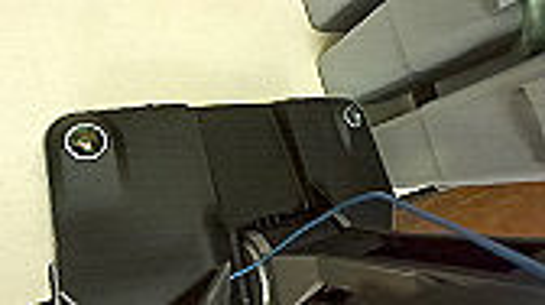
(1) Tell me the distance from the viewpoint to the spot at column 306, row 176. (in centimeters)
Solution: 58.4 cm
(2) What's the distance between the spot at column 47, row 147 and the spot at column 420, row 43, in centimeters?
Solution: 76.2 cm
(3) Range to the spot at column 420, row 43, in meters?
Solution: 0.695 m
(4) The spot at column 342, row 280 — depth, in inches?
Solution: 11.6 in
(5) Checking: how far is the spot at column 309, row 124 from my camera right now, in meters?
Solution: 0.633 m
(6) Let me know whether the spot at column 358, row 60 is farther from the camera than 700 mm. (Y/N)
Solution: Y
